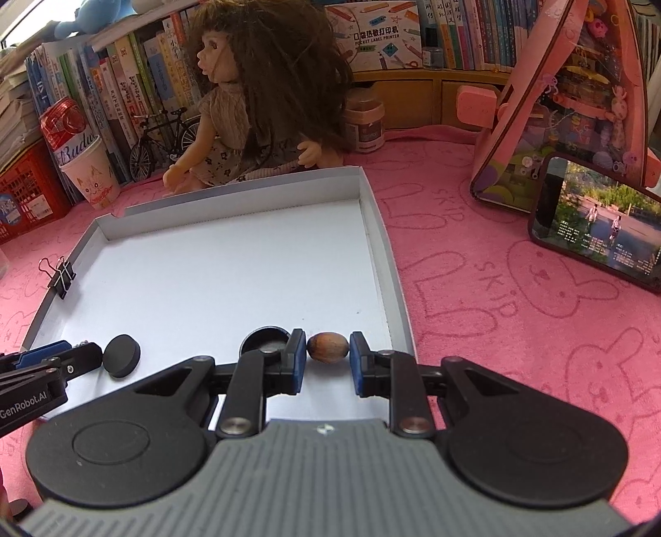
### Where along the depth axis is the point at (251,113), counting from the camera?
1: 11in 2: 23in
1

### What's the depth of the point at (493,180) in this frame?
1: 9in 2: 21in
1

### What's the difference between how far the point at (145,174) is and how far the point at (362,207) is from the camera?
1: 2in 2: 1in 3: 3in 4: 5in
4

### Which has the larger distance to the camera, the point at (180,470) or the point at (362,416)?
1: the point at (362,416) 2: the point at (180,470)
1

